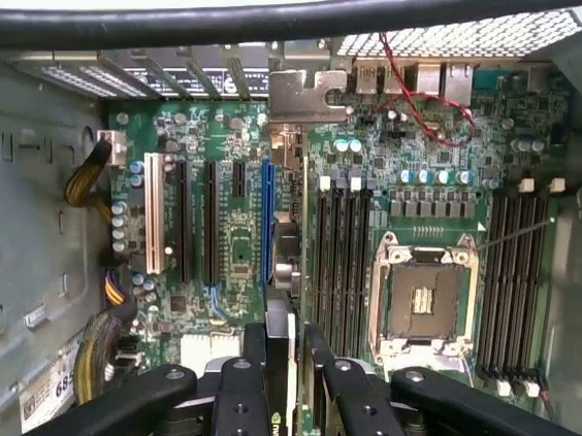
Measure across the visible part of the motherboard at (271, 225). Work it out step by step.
Actual size ~ 31.8 cm
Endpoints: (113, 216), (552, 242)
Size in the image = sqrt((552 - 113)**2 + (242 - 216)**2) = 440 px
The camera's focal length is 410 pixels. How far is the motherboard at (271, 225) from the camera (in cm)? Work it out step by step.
Distance = focal length * actual size / size in the image = 410 * 31.8 / 440 = 29.6 cm
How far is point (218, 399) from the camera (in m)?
0.092
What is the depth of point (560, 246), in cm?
28.5
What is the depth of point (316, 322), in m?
0.300
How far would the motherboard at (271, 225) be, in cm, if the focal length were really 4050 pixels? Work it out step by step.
Distance = focal length * actual size / size in the image = 4050 * 31.8 / 440 = 292.7 cm
